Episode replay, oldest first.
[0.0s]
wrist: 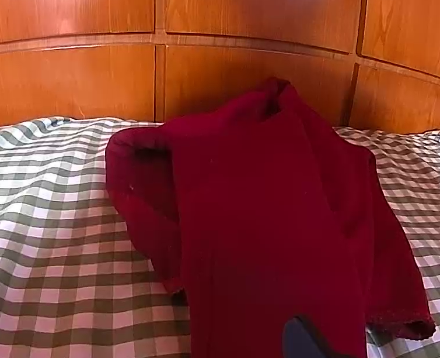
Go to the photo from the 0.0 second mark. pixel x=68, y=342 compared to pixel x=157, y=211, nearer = pixel x=68, y=342
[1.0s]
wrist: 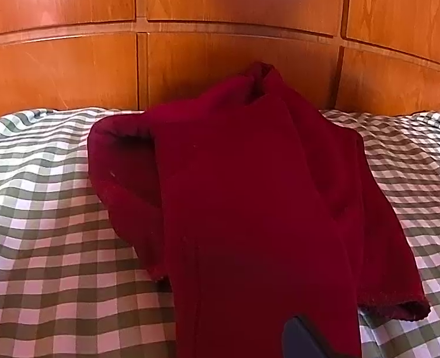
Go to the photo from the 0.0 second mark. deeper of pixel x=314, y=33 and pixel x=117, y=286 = pixel x=314, y=33
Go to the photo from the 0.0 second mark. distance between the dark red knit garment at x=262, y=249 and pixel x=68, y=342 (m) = 0.144
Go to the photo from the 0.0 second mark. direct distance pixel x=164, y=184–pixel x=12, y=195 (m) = 0.170
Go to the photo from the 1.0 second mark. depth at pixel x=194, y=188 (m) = 0.270
